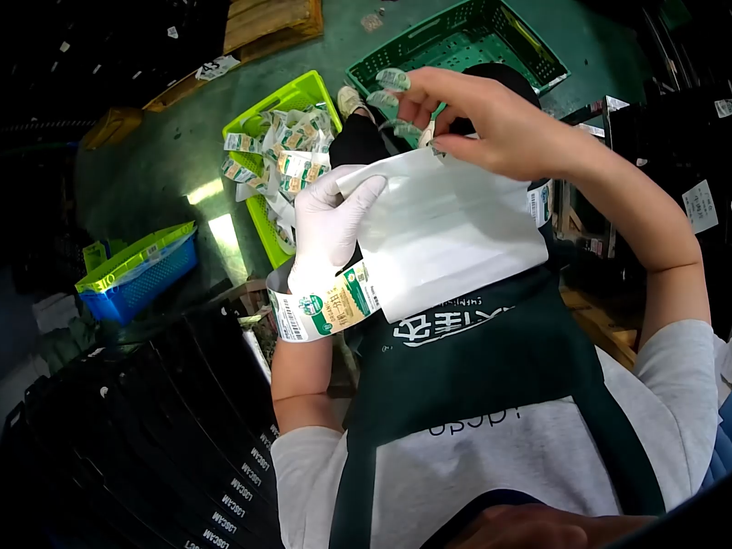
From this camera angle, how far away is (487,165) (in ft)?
0.571

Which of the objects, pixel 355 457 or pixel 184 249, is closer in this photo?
pixel 355 457

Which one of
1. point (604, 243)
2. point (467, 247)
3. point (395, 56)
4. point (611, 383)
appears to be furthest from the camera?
point (395, 56)

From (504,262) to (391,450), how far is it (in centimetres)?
23.1

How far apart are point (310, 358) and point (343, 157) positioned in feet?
1.332

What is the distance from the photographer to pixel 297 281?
27.3 cm

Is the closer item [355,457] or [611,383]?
[611,383]

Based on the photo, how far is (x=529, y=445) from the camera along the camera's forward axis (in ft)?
0.506

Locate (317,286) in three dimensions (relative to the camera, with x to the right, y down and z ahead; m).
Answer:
(-0.048, 0.012, 0.273)

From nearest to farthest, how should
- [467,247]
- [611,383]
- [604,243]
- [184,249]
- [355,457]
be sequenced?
1. [611,383]
2. [355,457]
3. [467,247]
4. [604,243]
5. [184,249]

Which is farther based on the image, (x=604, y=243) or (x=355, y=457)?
(x=604, y=243)

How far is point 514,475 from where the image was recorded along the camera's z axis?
0.142 metres

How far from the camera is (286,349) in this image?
321 mm

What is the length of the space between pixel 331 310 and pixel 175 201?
1335mm

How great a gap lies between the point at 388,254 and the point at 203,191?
116.3 cm

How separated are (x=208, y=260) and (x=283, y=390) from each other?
3.582 ft

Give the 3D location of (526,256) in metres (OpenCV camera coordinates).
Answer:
(0.185, -0.021, 0.287)

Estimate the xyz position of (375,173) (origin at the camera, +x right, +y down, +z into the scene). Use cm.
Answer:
(0.8, -8.6, 22.8)

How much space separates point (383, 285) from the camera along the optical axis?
311 mm

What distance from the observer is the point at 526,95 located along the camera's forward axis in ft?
0.914

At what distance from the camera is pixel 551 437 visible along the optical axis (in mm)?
145

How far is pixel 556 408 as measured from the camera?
6.32 inches

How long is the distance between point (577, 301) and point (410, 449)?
0.886m
